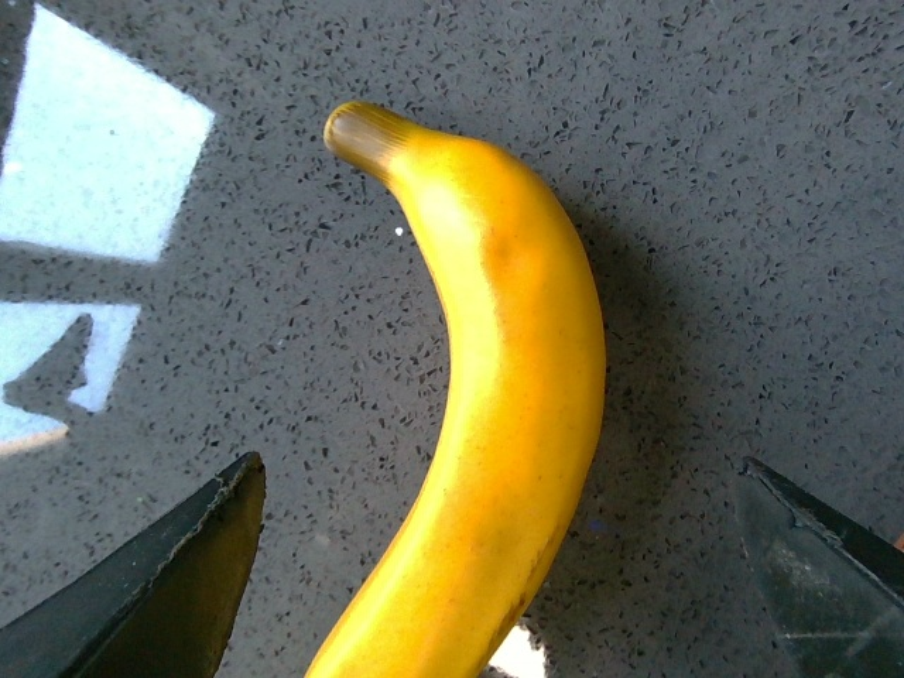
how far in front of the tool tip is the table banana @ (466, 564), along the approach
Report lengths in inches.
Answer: around 0.5 in
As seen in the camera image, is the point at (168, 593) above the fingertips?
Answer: no
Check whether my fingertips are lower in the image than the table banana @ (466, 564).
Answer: no
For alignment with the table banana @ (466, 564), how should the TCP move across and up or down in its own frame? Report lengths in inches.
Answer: left: 0.2 in, down: 1.6 in
